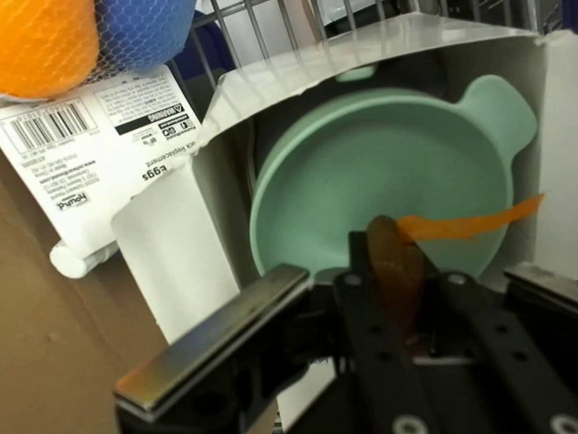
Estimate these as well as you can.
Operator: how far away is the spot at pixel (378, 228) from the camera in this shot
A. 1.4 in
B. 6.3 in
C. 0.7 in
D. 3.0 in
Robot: B
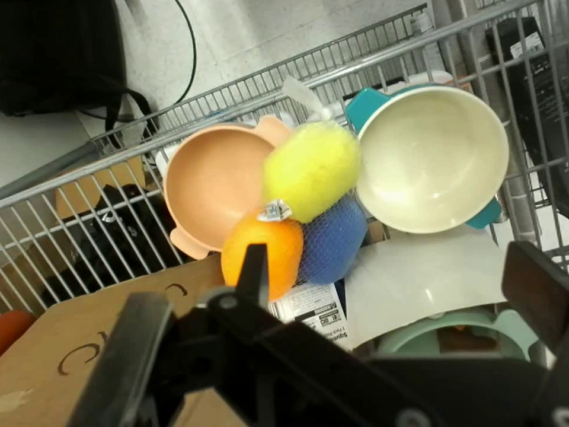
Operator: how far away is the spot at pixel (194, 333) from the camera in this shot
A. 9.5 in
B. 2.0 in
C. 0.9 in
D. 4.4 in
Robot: D
